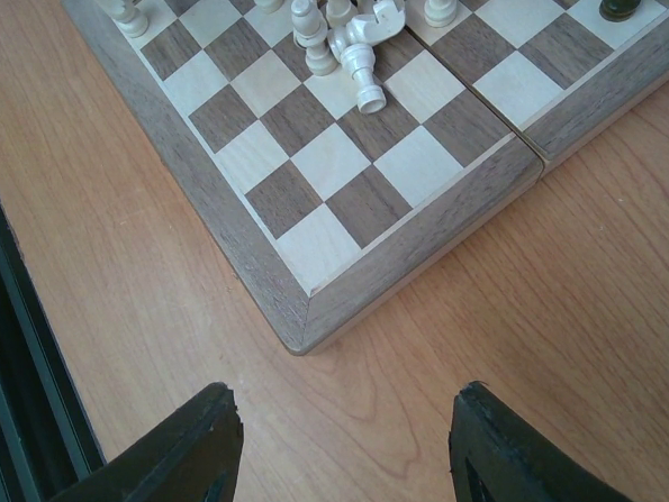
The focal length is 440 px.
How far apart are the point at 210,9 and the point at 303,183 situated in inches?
5.06

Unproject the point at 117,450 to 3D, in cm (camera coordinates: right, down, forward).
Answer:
(-11.6, 10.7, 23.5)

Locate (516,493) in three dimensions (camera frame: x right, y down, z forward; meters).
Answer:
(0.025, 0.034, 0.060)

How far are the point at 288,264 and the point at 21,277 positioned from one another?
187 millimetres

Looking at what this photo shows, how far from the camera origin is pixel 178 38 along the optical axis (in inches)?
10.14

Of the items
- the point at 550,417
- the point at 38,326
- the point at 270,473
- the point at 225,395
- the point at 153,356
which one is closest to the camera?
the point at 225,395

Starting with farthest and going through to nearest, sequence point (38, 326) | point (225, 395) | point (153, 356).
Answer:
1. point (38, 326)
2. point (153, 356)
3. point (225, 395)

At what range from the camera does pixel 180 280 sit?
9.83 inches

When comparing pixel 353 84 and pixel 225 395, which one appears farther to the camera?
pixel 353 84

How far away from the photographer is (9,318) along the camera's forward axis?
273mm

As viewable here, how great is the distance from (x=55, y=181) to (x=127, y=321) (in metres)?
0.112

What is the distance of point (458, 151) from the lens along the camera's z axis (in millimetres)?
204

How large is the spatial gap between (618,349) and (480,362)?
6.0 cm

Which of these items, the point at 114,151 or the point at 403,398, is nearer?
the point at 403,398

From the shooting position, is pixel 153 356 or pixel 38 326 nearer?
pixel 153 356

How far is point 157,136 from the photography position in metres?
0.245

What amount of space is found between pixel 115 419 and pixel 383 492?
0.487 ft

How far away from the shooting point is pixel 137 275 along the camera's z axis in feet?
0.841

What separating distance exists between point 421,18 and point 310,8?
61mm

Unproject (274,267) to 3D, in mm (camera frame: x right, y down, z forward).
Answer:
(-28, 8, 212)

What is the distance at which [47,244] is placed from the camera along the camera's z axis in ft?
0.906

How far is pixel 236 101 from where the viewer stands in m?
0.238

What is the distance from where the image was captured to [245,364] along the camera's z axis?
23.0 centimetres
